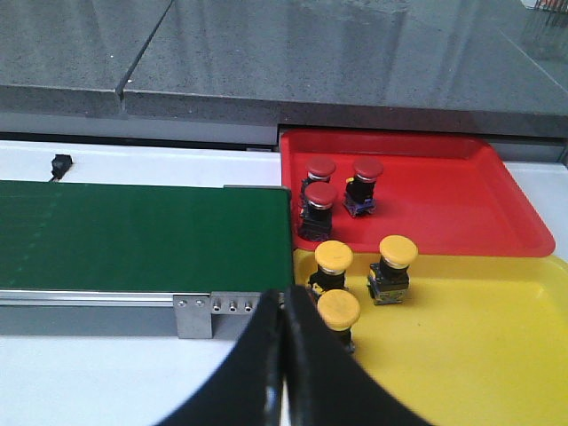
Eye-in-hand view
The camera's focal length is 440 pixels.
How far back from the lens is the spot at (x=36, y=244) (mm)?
Approximately 422 millimeters.
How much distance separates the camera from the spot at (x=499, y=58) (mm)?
Approximately 783 millimeters.
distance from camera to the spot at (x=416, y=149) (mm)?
Approximately 678 millimeters.
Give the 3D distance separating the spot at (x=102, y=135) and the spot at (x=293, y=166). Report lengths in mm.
Approximately 294 millimeters.
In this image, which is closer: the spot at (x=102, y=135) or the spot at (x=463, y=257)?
The spot at (x=463, y=257).
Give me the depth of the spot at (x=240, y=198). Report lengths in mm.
Approximately 491 millimeters.
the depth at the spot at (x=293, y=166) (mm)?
Approximately 632 millimeters.
